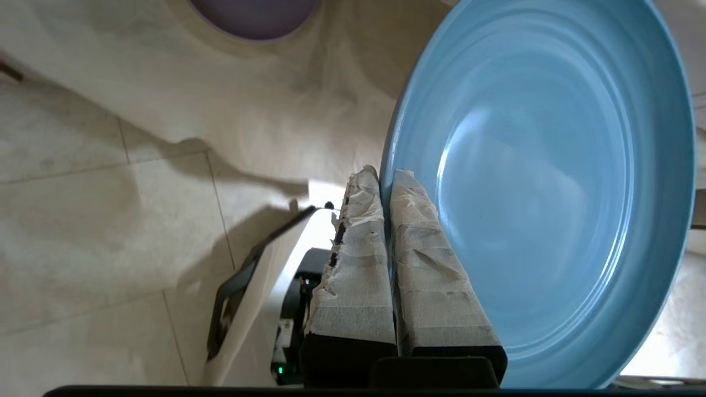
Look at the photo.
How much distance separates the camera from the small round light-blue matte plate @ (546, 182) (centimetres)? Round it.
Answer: The small round light-blue matte plate @ (546, 182) sits about 18 cm away.
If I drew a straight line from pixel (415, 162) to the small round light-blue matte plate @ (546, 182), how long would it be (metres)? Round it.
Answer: Straight line: 0.08 m.
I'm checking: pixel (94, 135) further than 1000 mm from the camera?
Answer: no
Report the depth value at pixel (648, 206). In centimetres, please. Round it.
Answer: 19 cm.
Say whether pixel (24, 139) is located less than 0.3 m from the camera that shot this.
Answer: no
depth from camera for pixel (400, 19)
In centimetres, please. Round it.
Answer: Maybe 58 cm.
